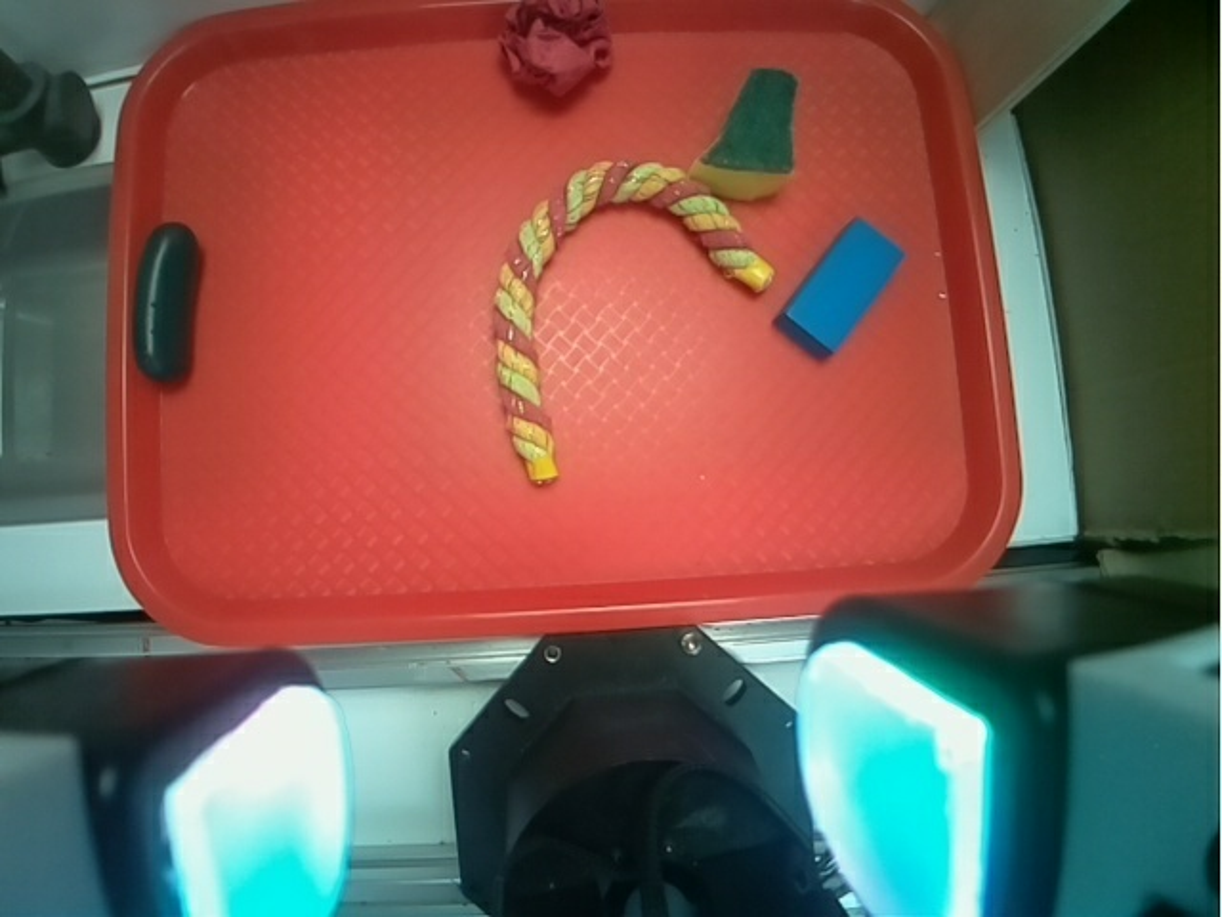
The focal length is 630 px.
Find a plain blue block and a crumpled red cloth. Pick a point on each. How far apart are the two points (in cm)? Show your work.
Plain blue block: at (841, 287), depth: about 28.1 cm
Crumpled red cloth: at (554, 48), depth: about 26.8 cm
Gap across the image: about 16.5 cm
Depth gap = 28.1 - 26.8 = 1.3 cm
Total distance = sqrt(gap across the image^2 + depth gap^2) = sqrt(16.5^2 + 1.3^2) = 16.6 cm
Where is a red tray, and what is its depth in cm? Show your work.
Location: (573, 593)
Opposite edges: (110, 332), (995, 291)
Size in the image = sqrt((995 - 110)^2 + (332 - 291)^2) = 886 px
Actual size: about 40.9 cm
Distance from the camera = focal length * actual size / size in the image = 630 * 40.9 / 886 = 29.1 cm
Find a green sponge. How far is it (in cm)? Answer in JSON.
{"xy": [751, 136], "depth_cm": 27.1}
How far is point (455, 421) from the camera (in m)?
0.287
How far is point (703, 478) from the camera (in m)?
0.287
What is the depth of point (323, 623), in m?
0.271
